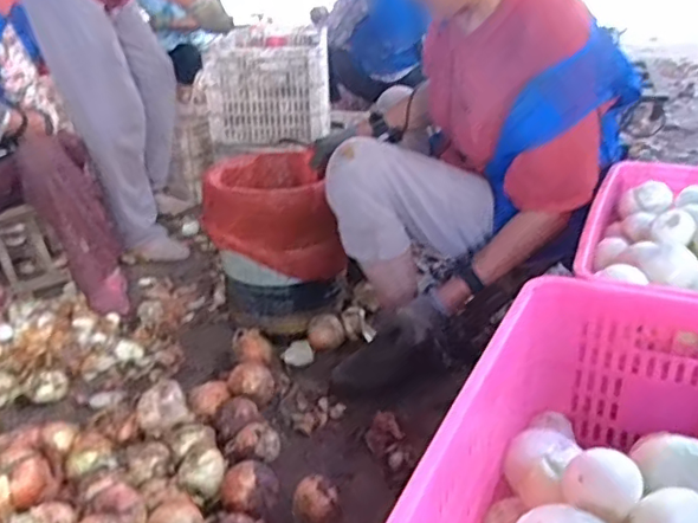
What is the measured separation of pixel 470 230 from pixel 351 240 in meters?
0.218

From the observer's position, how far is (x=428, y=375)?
50.62 inches

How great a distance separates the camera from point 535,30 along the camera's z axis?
102.8cm

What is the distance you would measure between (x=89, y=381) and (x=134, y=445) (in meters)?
0.354

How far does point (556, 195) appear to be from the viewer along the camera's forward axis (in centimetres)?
113.2

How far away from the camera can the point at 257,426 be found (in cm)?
113.5

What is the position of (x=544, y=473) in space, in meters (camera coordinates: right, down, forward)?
(0.197, 0.213, 0.670)

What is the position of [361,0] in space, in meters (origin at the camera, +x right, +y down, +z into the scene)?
(0.046, -0.966, 2.474)

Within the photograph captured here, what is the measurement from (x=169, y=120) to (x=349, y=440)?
1.212 meters

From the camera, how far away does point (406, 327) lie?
117.1cm

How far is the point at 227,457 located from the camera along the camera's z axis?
3.588ft

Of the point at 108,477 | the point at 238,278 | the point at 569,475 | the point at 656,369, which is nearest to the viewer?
the point at 569,475

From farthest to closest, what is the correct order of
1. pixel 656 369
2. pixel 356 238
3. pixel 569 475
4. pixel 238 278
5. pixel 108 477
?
pixel 238 278 → pixel 356 238 → pixel 108 477 → pixel 656 369 → pixel 569 475

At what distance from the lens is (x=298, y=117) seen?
1.919 m

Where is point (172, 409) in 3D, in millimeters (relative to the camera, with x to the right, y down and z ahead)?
(-296, 249, 1119)

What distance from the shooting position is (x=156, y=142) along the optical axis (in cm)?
191.0

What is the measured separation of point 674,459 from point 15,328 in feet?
4.543

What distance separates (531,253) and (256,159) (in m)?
0.681

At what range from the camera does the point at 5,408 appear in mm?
1331

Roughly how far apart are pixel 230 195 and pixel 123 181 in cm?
58.1

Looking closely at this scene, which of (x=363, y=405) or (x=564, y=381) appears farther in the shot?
(x=363, y=405)

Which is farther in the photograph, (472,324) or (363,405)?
(472,324)

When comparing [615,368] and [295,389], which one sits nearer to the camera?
[615,368]
